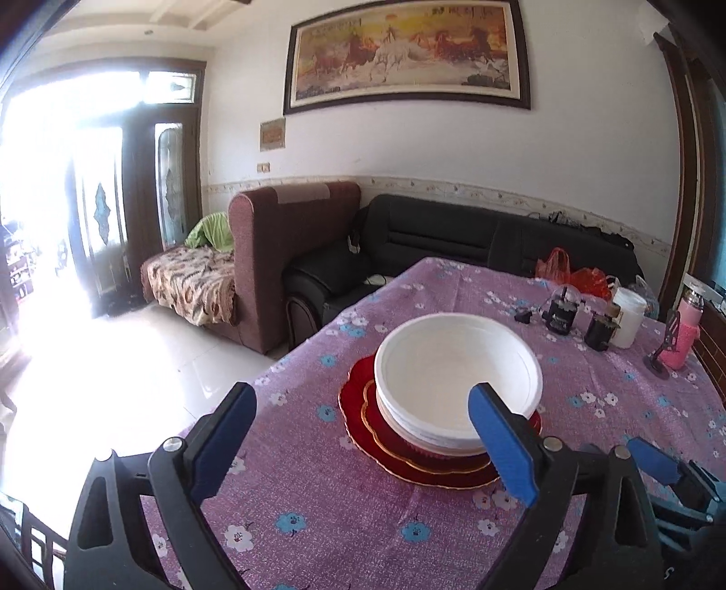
How much further from the lens than pixel (479, 441) is pixel (203, 255)?
1.82 m
How much further from the lens than pixel (415, 128) is pixel (188, 224)?
1.10 m
What's the distance from my viewpoint to pixel (385, 254)?
1.64 m
What's the camera depth reading for pixel (395, 251)?
1.62 m
Please determine how far apart pixel (203, 255) and pixel (153, 267) are.
0.48 m
Quick one: depth of pixel (153, 267)?
1.83 m
